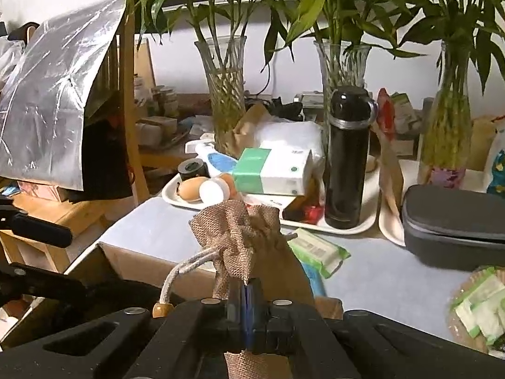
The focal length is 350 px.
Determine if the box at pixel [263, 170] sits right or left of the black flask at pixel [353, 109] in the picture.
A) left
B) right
A) left
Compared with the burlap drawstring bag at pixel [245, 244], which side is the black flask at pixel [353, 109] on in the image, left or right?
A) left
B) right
B) right
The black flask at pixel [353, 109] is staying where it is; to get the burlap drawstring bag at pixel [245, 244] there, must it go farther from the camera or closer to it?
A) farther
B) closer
A) farther
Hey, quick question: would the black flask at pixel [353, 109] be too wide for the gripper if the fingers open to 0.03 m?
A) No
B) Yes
B) Yes
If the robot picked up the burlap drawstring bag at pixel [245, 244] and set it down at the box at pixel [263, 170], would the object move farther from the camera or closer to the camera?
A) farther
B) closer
A) farther
